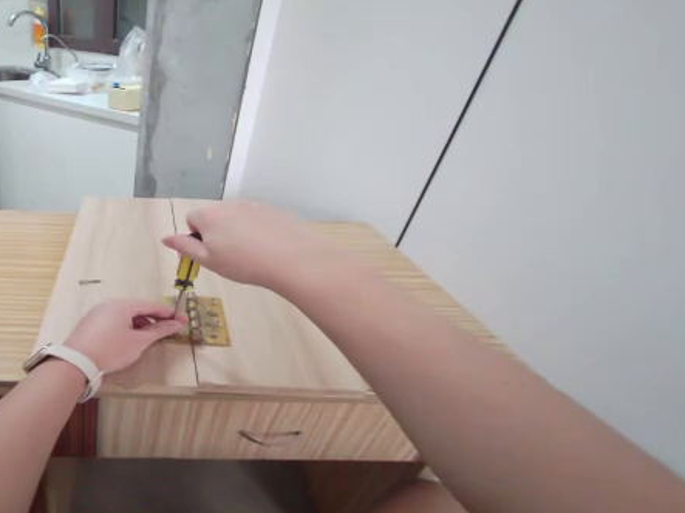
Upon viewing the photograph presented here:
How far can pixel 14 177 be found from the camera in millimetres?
1606

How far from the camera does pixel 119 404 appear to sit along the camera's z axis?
48.2cm

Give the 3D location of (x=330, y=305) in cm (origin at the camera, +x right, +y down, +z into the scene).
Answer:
(-0.9, 4.1, 33.3)

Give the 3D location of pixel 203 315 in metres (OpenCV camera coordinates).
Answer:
(-0.154, 0.094, 0.558)

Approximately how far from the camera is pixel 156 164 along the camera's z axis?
3.496 ft

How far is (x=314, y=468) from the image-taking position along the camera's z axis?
1.184m

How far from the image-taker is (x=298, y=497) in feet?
3.857

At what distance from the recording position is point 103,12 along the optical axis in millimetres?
1711

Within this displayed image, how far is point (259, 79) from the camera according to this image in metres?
0.911

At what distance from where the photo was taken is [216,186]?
3.420ft

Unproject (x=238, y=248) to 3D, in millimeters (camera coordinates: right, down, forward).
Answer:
(-70, -7, 350)

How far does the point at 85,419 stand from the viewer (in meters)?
0.485
